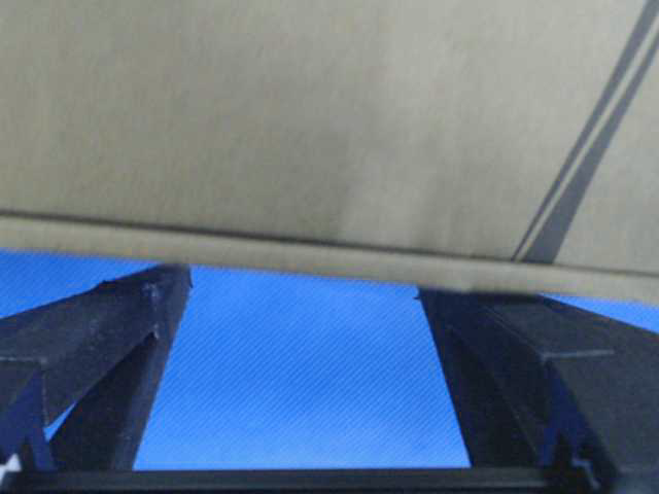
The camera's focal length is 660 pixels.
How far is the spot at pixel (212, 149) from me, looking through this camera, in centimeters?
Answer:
10.9 cm
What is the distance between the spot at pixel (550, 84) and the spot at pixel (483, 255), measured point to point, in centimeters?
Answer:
3.0 cm
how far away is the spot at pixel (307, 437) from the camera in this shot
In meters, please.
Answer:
0.196 m
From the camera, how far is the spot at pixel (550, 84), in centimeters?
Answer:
10.7 cm
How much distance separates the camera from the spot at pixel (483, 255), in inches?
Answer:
4.4 in
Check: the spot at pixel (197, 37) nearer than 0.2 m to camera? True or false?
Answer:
True
